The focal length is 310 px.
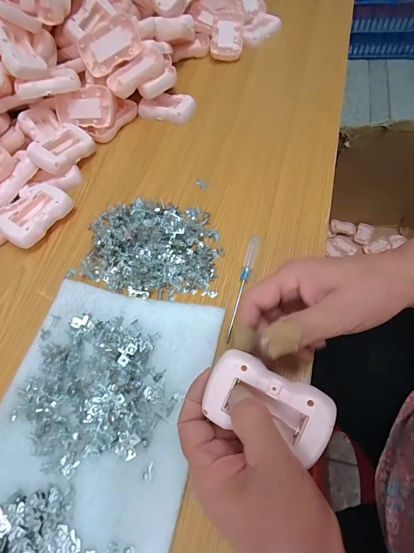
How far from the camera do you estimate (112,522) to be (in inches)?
9.37

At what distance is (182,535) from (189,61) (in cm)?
66.9

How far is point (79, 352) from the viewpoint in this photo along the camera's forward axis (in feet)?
0.990

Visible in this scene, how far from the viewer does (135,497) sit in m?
0.242

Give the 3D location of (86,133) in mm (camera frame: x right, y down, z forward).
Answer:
(-176, -209, 454)

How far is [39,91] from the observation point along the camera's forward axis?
0.437m

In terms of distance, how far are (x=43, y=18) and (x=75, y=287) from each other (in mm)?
405

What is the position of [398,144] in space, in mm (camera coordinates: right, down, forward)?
(534, -367, 866)

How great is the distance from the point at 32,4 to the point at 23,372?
50.6 cm

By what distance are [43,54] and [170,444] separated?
0.558 meters

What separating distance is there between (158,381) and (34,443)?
0.117 metres

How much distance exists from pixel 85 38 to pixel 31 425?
514mm

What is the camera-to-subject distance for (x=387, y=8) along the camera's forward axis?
139.3 centimetres

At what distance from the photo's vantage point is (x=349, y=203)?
3.390ft

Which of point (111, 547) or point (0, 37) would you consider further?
point (0, 37)

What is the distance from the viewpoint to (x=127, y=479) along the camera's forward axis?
0.814 feet

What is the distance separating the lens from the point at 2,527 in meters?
0.240

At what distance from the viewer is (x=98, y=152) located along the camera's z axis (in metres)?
0.466

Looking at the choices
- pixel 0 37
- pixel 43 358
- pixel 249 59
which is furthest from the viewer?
pixel 249 59

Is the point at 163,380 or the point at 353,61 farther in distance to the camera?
the point at 353,61

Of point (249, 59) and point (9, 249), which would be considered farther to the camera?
point (249, 59)

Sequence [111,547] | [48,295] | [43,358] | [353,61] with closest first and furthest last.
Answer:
[111,547] < [43,358] < [48,295] < [353,61]

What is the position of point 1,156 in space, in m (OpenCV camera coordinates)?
(-0.274, -0.160, 0.415)
